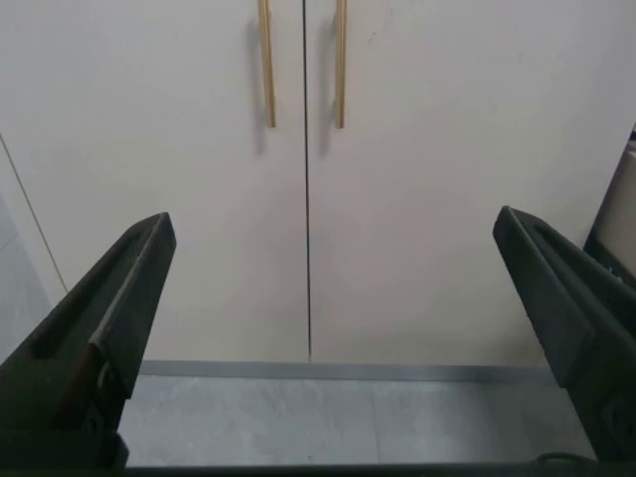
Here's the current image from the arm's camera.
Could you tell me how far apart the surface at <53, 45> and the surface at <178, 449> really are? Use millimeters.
676 millimeters
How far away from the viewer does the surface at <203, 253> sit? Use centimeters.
64.8 centimeters
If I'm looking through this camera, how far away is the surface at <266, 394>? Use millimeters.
865 millimeters
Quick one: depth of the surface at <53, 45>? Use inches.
18.8 inches
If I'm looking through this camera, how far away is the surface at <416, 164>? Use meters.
0.569 meters
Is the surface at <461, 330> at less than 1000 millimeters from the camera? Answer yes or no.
yes
